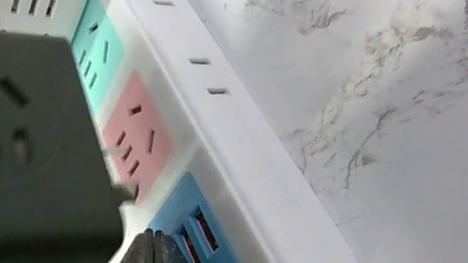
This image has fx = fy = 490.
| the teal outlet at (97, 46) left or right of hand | Left. |
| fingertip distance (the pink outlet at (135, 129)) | 3.9 centimetres. |
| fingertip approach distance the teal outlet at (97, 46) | 6.8 centimetres. |
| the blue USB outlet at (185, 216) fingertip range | 1.4 centimetres. |
